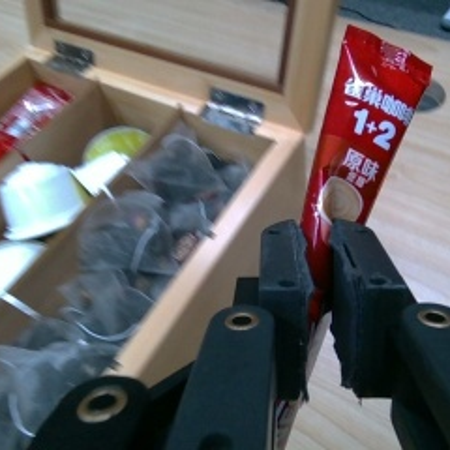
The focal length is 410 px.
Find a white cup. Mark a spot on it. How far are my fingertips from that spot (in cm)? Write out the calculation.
Where the fingertips would meet: pixel (312, 248), depth ~ 11.2 cm
White cup: pixel (42, 194), depth ~ 22.2 cm
Forward = object depth - fingertip depth = 22.2 - 11.2 = 11.0 cm
Right of the fingertips ~ -14.0 cm
Down from the fingertips ~ -2.3 cm
Distance = sqrt(forward**2 + right**2 + down**2) = sqrt(11.0**2 + (-14.0)**2 + (-2.3)**2) = 18.0 cm
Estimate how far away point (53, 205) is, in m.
0.224
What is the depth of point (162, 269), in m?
0.206
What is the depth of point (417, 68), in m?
0.090
